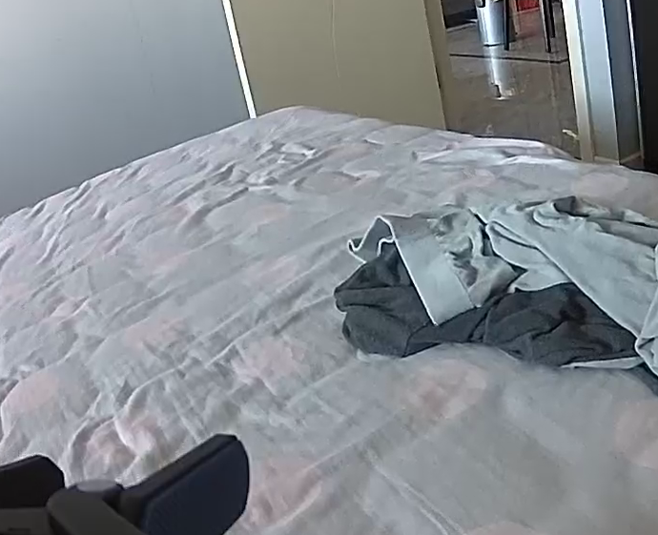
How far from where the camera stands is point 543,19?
169.17 inches

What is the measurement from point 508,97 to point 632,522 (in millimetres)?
3745

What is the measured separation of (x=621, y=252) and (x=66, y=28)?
202.8 cm

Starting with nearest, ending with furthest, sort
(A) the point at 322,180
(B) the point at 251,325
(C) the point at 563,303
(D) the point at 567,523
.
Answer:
(D) the point at 567,523 < (C) the point at 563,303 < (B) the point at 251,325 < (A) the point at 322,180

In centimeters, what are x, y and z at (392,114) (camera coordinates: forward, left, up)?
(261.4, -22.6, 56.6)

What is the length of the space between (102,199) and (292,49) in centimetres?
121.0

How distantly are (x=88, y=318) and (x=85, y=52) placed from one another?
1.574 meters

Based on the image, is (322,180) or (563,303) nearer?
(563,303)

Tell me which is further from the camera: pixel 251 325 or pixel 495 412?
pixel 251 325

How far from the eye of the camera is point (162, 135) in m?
2.299

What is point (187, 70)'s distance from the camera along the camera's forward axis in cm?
227.4

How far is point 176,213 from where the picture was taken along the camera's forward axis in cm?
110.5

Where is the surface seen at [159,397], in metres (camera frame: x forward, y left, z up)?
(0.645, 0.160, -0.118)

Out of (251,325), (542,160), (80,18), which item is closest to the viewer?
(251,325)

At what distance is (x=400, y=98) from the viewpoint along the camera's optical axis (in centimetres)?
260.7

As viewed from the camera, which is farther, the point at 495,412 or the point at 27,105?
the point at 27,105

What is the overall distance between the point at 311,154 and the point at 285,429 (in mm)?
747

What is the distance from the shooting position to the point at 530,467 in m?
0.443

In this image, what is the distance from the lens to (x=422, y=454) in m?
0.483

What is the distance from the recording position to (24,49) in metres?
2.052

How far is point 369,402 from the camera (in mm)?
555

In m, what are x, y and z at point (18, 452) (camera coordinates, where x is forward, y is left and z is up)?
(0.620, 0.302, -0.170)

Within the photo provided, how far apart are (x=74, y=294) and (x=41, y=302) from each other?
58 millimetres
